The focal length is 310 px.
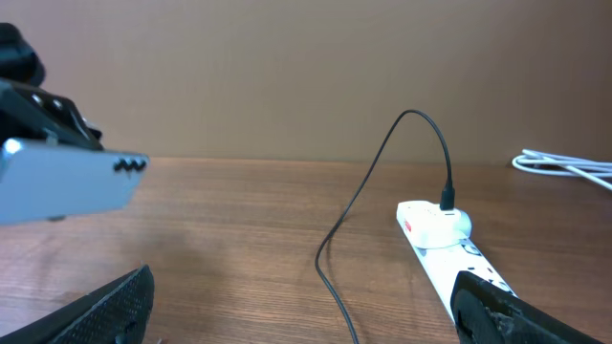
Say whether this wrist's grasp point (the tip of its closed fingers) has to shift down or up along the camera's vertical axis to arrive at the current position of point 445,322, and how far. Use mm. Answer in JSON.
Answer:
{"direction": "down", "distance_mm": 109}

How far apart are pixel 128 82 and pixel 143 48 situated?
82 mm

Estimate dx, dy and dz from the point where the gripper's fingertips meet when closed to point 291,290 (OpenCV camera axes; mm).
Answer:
(-13, 93, 239)

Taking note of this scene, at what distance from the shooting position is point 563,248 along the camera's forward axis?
382mm

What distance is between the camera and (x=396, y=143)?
620 millimetres

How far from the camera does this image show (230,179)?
57.9 centimetres

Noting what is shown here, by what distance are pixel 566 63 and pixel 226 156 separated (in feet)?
2.142

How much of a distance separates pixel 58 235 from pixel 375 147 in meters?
0.545

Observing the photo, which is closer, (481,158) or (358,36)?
(358,36)

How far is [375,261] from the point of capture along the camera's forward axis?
37.1 centimetres

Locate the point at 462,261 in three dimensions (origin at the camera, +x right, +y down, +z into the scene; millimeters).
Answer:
(171, 97, 330)

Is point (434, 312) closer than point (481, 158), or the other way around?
point (434, 312)

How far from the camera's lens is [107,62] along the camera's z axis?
24.23 inches

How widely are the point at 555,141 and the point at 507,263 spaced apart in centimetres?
36.3

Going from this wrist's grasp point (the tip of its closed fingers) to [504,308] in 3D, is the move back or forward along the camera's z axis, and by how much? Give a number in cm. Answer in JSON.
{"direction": "back", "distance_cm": 2.4}

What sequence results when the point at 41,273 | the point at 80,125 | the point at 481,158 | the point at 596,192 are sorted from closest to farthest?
1. the point at 80,125
2. the point at 41,273
3. the point at 596,192
4. the point at 481,158

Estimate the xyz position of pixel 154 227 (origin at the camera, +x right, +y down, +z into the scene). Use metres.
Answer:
(-0.213, 0.082, 0.444)

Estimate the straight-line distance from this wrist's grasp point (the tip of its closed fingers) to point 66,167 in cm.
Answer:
26.0

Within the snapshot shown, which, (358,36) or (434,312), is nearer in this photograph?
(434,312)

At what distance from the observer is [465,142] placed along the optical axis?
0.604 meters

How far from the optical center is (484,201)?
487 mm

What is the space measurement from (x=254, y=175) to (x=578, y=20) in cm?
59.7

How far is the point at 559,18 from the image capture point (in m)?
0.496

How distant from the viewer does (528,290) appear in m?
0.324

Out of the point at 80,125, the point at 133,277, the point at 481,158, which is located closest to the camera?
the point at 133,277

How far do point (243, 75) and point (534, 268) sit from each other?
54.0 centimetres

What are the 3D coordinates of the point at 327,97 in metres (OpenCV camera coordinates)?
(0.047, -0.140, 0.596)
